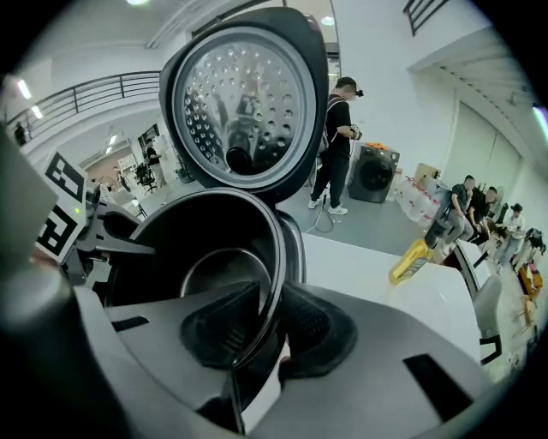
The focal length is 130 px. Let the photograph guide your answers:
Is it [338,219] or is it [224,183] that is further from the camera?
[338,219]

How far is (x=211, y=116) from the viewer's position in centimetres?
15.6

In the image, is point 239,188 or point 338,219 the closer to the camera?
point 239,188

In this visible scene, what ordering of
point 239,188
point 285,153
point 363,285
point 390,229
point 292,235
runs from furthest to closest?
point 390,229 → point 363,285 → point 239,188 → point 292,235 → point 285,153

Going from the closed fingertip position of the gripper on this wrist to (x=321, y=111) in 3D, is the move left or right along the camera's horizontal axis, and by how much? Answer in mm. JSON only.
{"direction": "right", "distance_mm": 58}

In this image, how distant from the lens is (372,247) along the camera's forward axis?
3.966 ft

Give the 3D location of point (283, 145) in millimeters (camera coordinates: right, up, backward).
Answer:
(16, 93, -155)

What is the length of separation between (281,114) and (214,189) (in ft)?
0.405

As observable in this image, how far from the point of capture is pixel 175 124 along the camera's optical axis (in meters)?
0.167

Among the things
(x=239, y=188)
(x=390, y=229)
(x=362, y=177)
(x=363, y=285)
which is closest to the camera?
(x=239, y=188)

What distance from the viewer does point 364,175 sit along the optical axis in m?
1.638

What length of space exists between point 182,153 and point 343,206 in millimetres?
2020

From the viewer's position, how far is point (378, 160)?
141.9 centimetres

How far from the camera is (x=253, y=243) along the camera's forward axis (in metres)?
0.177

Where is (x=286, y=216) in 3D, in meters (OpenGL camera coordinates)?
(0.027, 0.001, -0.233)

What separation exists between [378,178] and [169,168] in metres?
5.550

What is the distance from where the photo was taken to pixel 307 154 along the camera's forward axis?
5.56 inches

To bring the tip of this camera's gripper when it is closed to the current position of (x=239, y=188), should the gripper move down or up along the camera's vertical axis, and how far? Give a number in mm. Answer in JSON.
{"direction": "up", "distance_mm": 104}

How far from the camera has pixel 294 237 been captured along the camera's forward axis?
18.9 cm

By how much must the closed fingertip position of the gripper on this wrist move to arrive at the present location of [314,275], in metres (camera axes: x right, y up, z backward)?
(0.121, -0.101, -0.208)

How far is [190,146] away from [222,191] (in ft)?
0.460

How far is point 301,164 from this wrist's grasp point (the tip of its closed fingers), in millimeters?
134

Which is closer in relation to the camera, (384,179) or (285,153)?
(285,153)

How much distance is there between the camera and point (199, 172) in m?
0.226

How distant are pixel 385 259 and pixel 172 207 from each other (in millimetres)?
534

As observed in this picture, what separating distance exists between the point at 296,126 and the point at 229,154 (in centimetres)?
11.4

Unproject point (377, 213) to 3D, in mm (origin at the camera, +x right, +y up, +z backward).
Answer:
(1546, 47, -1589)
